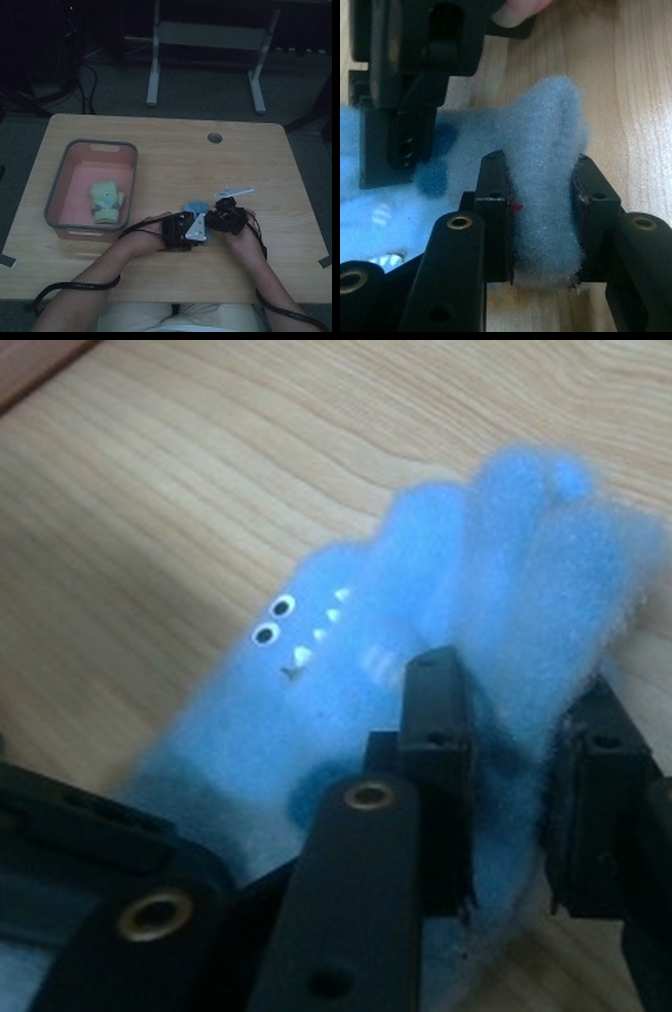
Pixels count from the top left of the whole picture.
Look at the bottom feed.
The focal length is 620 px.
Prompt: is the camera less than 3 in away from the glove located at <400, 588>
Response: No.

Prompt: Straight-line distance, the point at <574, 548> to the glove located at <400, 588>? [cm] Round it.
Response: About 4 cm apart.

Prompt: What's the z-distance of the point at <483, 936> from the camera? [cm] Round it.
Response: 9 cm from the camera.

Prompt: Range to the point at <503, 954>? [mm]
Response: Approximately 96 mm.

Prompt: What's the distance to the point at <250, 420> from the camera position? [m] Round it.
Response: 0.18 m.

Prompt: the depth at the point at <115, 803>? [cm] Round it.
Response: 9 cm, roughly.

